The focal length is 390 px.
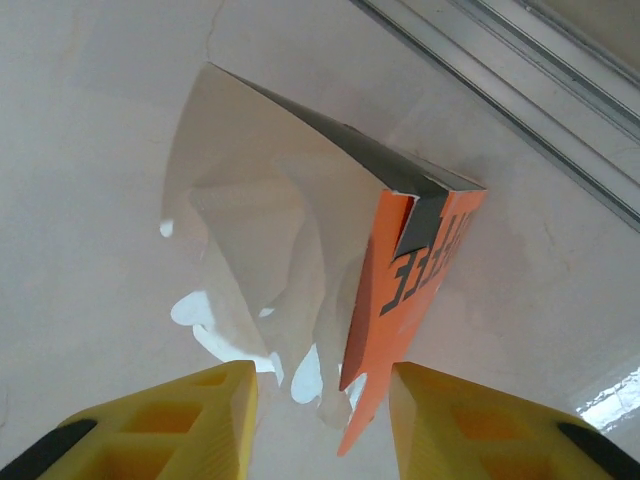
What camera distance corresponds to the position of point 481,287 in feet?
0.62

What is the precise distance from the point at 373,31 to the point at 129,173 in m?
0.18

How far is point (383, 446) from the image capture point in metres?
0.22

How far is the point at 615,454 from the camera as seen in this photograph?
0.06 meters

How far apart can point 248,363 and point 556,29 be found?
18.4 cm

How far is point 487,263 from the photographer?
18.6 centimetres

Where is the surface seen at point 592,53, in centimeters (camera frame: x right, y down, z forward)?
(11.5, -7.8, 16.3)

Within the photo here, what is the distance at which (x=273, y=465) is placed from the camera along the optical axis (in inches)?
9.77

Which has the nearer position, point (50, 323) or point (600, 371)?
point (600, 371)

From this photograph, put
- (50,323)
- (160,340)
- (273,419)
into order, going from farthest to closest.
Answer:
(50,323) > (160,340) > (273,419)

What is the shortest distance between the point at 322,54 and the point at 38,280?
278mm

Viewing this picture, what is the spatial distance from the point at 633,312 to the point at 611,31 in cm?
11.7

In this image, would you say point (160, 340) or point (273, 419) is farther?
point (160, 340)

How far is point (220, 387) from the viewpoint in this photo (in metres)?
0.08

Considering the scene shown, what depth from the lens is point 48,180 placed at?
288 mm

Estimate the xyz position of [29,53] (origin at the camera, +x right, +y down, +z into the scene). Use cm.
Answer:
(-20.5, -13.3, 27.7)

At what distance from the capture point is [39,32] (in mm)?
271

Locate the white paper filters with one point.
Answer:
[265, 235]
